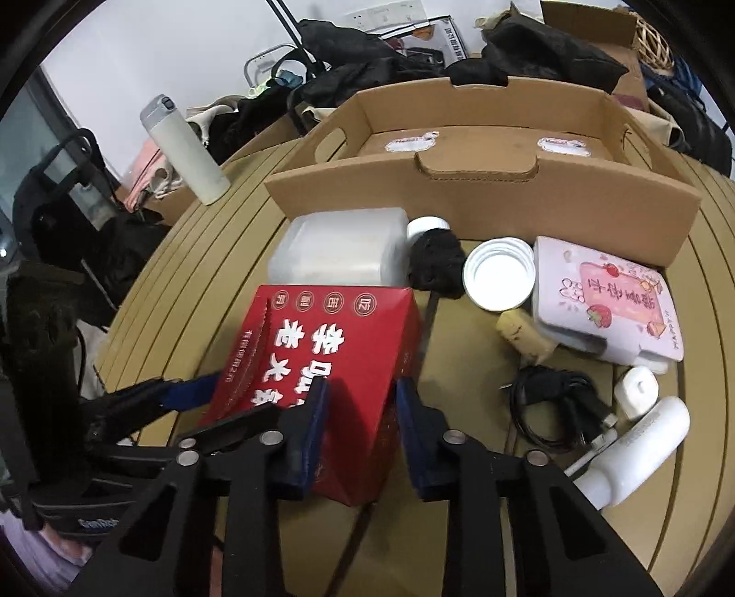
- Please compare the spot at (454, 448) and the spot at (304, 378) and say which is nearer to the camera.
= spot at (454, 448)
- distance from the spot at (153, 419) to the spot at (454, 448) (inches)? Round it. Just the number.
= 7
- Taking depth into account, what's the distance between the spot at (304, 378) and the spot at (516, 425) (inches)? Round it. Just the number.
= 4
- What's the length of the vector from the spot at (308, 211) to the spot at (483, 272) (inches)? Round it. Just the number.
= 6
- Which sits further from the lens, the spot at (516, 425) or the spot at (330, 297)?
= spot at (330, 297)
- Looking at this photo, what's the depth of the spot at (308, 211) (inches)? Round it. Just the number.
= 8
